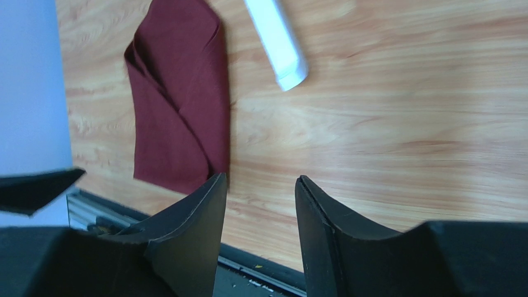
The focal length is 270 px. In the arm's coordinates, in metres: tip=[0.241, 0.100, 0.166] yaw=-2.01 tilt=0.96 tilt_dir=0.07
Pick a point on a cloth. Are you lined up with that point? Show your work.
Cloth: at (175, 53)
Going straight down, the gripper lands at: (347, 152)
Error right in the picture ≈ -0.269 m
Error up in the picture ≈ 0.142 m
Picture right, in the arm's axes = (cos(yaw), sin(yaw)) = (cos(-2.01), sin(-2.01)) = (-0.425, -0.905)
Picture up, in the arm's axes = (-sin(yaw), cos(yaw)) = (0.905, -0.425)
Move = error right × picture right + error up × picture up = -0.269 × (-0.425, -0.905) + 0.142 × (0.905, -0.425) = (0.243, 0.183) m
Target = tip + move = (0.241, 0.100) + (0.243, 0.183) = (0.484, 0.283) m
Distance to move = √(0.243² + 0.183²) = 0.304 m
Lined up (within 0.02 m)? 0.304 ≥ 0.02, so no
